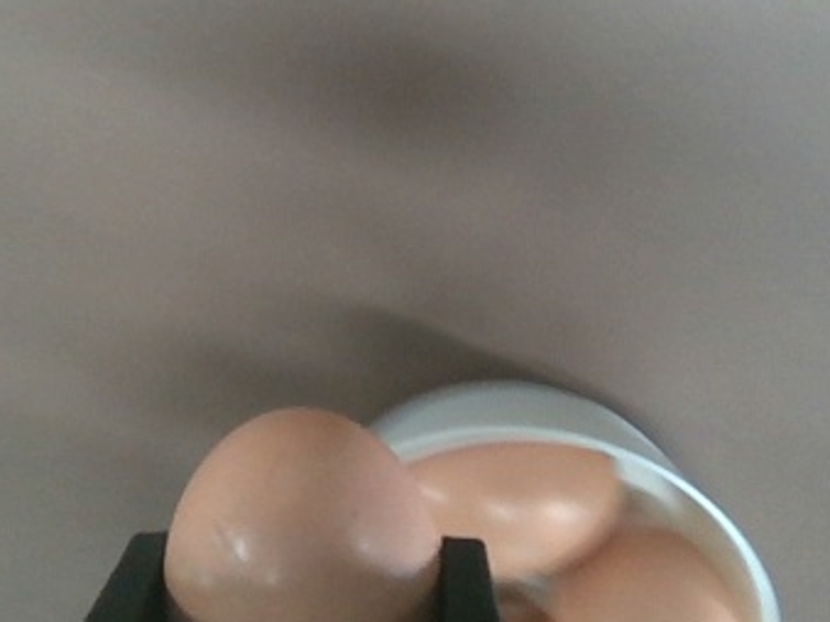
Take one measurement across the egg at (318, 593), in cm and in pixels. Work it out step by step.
Real size ≈ 4.0 cm
Endpoints: (166, 589), (433, 597)
Apparent size = √((433 - 166)² + (597 - 589)²) = 267 px
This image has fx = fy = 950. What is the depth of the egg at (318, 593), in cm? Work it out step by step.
Depth = focal length · real size / apparent size = 950 · 4.0 / 267 = 14.2 cm
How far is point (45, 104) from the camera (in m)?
0.234
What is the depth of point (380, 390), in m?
0.249
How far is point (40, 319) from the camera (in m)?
0.252
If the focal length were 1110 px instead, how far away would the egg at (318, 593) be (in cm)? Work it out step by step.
Depth = focal length · real size / apparent size = 1110 · 4.0 / 267 = 16.6 cm
